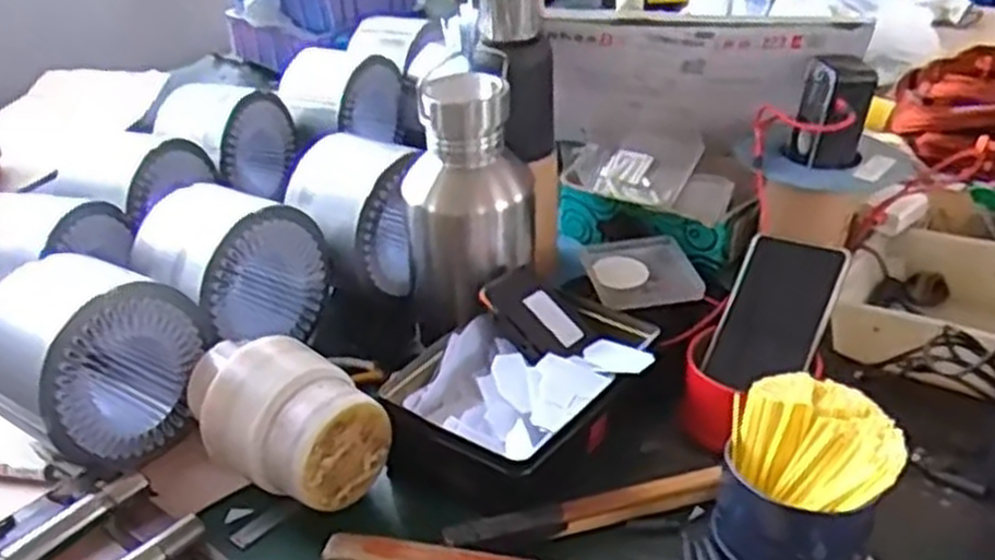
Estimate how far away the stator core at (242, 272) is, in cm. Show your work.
Opposite edges: (131, 263), (327, 263)
True size: about 18.4 cm
Apparent size = 327 - 131 = 196 px
Focal length: about 870 px
Depth = focal length * true size / apparent size = 870 * 18.4 / 196 = 81.7 cm
